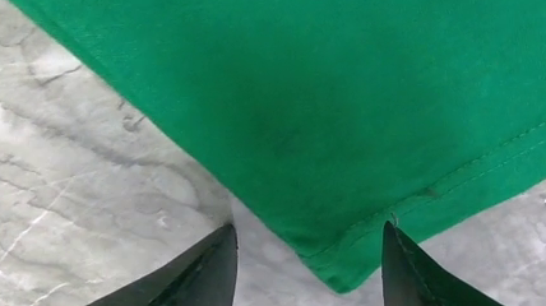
1. What's the left-right separation from the fingertips to the green cloth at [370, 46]?
right by 0.6 inches
2. So how far away from us is the green cloth in this picture?
4.7 inches
